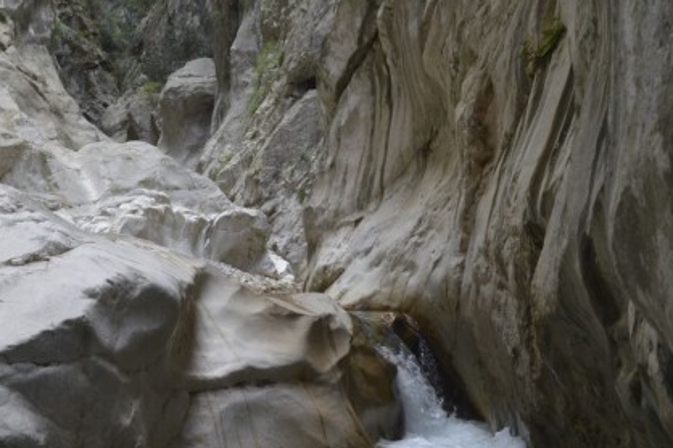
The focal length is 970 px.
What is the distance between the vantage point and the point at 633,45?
3.47 meters

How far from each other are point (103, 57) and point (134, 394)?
150 ft

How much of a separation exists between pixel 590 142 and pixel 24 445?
3.90m

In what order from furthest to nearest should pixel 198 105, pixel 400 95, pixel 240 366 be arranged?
1. pixel 198 105
2. pixel 400 95
3. pixel 240 366

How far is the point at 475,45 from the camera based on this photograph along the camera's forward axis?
1230 centimetres

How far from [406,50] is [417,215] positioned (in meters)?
2.86

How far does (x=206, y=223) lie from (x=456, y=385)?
13050 mm

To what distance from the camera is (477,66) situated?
11873 millimetres

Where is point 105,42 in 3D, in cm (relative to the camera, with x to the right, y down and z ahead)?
(-1240, -970, 5172)

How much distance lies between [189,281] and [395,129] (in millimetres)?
8389

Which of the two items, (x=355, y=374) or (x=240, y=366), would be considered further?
(x=355, y=374)

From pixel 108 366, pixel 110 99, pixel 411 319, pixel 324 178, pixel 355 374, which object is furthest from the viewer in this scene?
pixel 110 99

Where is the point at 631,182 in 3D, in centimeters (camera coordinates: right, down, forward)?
(100, -13, 341)

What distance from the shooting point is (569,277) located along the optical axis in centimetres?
643

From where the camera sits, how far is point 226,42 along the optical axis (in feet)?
129

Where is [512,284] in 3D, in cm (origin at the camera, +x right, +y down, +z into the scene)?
(163, 57, 917)

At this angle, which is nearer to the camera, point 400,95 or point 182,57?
point 400,95

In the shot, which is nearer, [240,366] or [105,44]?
[240,366]

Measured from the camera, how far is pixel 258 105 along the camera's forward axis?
32.6 m

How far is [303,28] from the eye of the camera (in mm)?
28425

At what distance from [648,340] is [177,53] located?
43.7m

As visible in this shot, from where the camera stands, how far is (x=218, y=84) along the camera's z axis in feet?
131

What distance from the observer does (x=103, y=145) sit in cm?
2766
